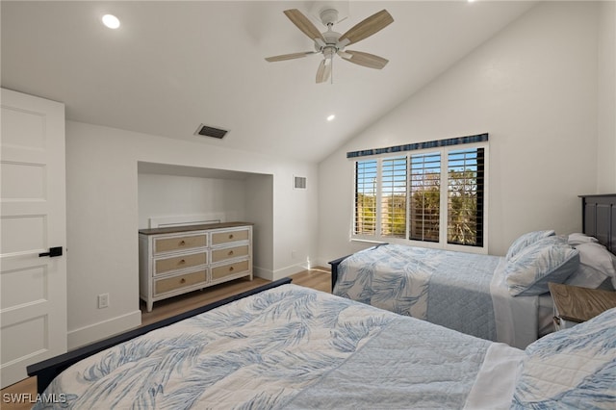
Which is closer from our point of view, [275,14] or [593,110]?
[275,14]

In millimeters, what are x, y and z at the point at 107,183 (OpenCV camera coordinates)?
(-1934, -209, 2520)

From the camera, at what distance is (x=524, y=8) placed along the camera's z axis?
9.74 ft

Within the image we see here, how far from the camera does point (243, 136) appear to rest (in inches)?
132

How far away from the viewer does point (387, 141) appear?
405 cm

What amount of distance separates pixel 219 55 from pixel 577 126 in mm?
3677

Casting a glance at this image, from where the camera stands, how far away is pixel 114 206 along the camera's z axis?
2576mm

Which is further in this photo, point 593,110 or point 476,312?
point 593,110

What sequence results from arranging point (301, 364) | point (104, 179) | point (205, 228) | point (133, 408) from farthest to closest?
1. point (205, 228)
2. point (104, 179)
3. point (301, 364)
4. point (133, 408)

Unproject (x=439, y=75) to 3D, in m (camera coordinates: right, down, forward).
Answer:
(1.81, -1.78, 3.60)

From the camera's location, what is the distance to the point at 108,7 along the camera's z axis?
165 centimetres

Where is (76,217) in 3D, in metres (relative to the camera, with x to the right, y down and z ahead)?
(-2.08, 0.11, 2.35)

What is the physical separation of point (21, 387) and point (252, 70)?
9.95ft

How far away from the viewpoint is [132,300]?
2.71 metres

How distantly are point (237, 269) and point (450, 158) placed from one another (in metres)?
3.38

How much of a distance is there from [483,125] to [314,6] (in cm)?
254

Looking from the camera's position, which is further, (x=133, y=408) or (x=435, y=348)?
(x=435, y=348)

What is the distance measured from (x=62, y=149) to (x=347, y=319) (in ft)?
8.21

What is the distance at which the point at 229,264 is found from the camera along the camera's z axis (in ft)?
12.4

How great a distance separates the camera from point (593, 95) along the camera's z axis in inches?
106

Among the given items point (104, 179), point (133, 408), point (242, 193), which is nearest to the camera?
point (133, 408)

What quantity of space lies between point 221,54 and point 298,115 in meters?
1.28

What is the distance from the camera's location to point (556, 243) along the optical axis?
1.90m
